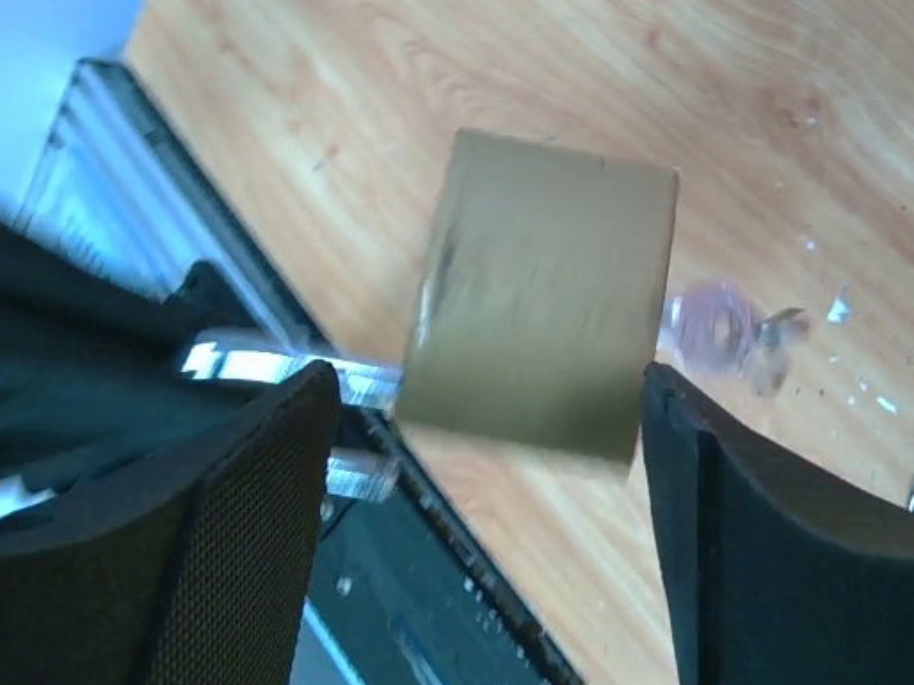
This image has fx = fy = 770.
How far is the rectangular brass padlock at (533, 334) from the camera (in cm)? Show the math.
Actual size ≈ 6.2 cm
Endpoints: (513, 440), (570, 152)
Size in the image = √((570 - 513)² + (440 - 152)²) = 294 px
Depth = focal length · actual size / size in the image = 770 · 6.2 / 294 = 16.2 cm
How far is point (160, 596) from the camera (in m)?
0.074
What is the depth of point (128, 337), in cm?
15.5
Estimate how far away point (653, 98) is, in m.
0.349
